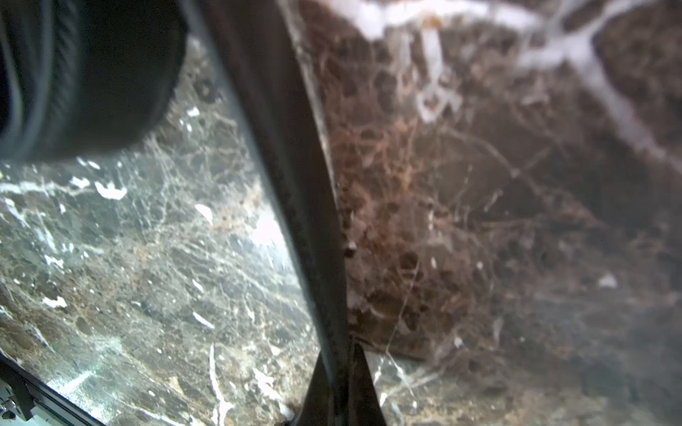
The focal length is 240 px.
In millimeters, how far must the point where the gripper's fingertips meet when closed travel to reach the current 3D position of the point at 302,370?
33

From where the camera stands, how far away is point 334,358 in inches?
2.93

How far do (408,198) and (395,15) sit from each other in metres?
0.045

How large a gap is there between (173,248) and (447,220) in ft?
0.392

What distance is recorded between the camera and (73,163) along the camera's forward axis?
0.371 ft

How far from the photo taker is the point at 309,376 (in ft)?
0.380

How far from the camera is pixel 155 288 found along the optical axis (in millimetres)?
129

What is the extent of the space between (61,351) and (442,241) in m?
0.303

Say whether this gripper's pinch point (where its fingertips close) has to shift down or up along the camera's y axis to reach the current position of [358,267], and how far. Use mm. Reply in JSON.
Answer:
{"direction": "up", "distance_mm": 34}

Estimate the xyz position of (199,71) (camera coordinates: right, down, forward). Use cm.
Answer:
(-4.6, -4.6, 8.0)

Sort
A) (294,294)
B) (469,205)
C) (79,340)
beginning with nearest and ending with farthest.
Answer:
(469,205)
(294,294)
(79,340)

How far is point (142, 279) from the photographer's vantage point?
0.130 m

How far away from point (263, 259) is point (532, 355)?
10.2 centimetres

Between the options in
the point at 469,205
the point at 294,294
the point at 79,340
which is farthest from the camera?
the point at 79,340

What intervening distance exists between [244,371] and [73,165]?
12.7cm

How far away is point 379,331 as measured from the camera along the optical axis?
9.4 cm

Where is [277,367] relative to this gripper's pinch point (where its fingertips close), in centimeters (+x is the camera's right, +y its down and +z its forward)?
(-3.1, 2.0, 2.6)

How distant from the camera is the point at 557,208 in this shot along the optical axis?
64mm

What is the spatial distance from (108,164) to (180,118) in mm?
50

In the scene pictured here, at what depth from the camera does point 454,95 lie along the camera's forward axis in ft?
0.203

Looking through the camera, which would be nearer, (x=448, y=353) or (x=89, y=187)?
(x=448, y=353)

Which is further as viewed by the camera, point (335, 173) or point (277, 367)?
point (277, 367)

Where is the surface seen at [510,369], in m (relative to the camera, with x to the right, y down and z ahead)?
(0.061, 0.049, 0.083)

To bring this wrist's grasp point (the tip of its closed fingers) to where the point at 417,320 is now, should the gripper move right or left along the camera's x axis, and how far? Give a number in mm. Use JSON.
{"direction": "right", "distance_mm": 29}

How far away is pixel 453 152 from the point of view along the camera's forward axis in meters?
0.066

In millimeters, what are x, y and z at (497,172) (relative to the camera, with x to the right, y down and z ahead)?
(43, -12, 65)

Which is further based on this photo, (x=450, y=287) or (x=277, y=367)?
(x=277, y=367)
